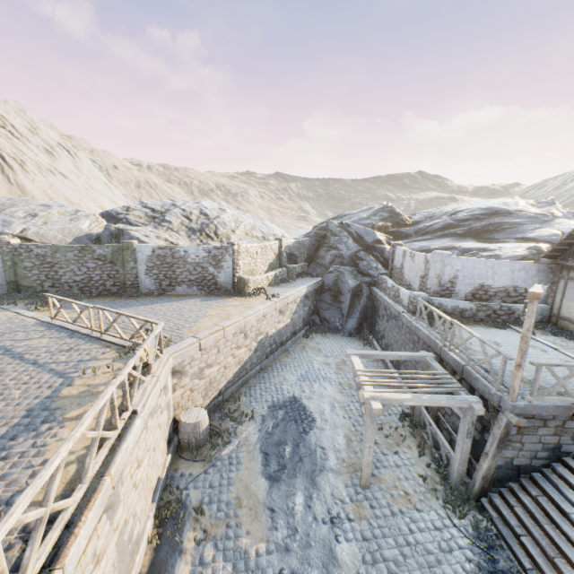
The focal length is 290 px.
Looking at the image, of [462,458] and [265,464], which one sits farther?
[265,464]

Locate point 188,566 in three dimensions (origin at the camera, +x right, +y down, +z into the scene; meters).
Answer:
(-2.27, 6.45, 6.62)

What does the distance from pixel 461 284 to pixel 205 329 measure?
12354 mm

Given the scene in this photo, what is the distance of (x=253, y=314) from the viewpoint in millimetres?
14195

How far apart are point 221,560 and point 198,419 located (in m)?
3.96

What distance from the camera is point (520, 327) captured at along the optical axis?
13.2 m

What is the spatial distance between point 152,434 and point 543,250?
2196cm

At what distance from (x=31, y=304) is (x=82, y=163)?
75000 millimetres

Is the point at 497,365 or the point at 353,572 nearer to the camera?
the point at 353,572

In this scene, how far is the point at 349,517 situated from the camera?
7.82 meters

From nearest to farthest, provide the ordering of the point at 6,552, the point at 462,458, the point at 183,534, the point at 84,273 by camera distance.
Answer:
the point at 6,552, the point at 183,534, the point at 462,458, the point at 84,273

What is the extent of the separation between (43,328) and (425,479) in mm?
15249

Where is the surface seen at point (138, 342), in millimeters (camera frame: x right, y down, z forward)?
(-5228, 1943, 10109)

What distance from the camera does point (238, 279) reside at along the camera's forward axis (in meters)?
17.6

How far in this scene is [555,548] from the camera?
21.9 feet

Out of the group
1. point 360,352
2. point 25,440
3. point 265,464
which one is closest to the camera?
point 25,440

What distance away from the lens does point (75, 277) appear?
16.6 m

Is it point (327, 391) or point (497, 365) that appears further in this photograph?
point (327, 391)

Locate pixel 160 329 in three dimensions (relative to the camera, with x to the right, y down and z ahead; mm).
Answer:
(-4027, 1361, 9172)

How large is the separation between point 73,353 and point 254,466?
713 centimetres

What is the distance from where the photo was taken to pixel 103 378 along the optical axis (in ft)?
27.2

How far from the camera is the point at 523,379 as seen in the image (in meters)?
8.70

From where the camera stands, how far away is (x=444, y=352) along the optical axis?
35.1 feet
